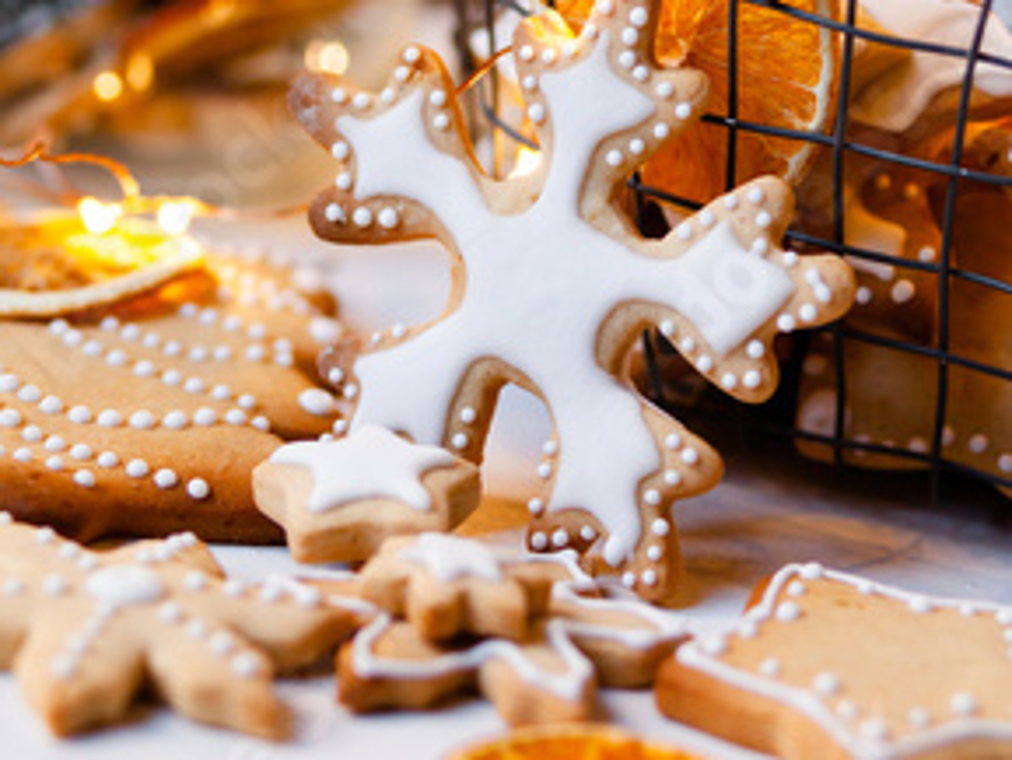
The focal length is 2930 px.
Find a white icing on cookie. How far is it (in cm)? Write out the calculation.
Position in the image: (548, 288)
Endpoints: (414, 92), (639, 534)
Apparent size = √((639 − 414)² + (534 − 92)²) = 496 px
Actual size ≈ 8.4 cm
Distance from the camera = focal length × actual size ÷ apparent size = 2930 × 8.4 ÷ 496 = 49.6 cm
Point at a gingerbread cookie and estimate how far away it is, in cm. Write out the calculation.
Position in the image: (569, 274)
Endpoints: (421, 50), (674, 576)
Apparent size = √((674 − 421)² + (576 − 50)²) = 584 px
Actual size ≈ 9.8 cm
Distance from the camera = focal length × actual size ÷ apparent size = 2930 × 9.8 ÷ 584 = 49.2 cm
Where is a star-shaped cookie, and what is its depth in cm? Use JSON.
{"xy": [124, 628], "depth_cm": 45.2}
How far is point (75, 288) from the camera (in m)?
0.572
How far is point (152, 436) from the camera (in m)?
0.515
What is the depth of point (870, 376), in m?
0.521
